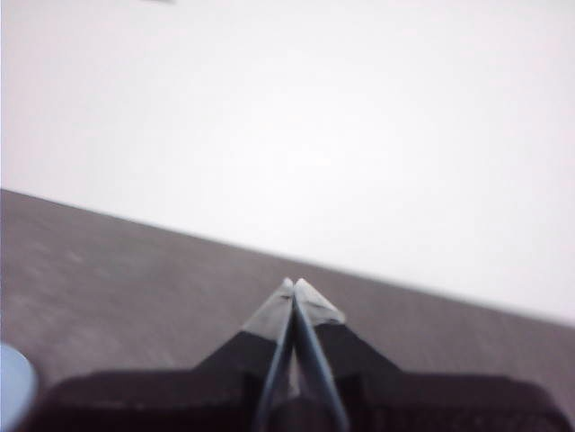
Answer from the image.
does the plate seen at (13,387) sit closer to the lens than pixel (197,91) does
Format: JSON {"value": true}
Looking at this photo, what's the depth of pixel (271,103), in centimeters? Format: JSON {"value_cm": 74.7}
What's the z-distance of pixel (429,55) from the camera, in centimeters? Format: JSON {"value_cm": 65.5}
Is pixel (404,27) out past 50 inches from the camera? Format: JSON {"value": false}
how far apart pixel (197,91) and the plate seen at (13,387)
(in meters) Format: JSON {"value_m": 0.554}
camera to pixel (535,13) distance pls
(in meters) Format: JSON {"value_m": 0.599}
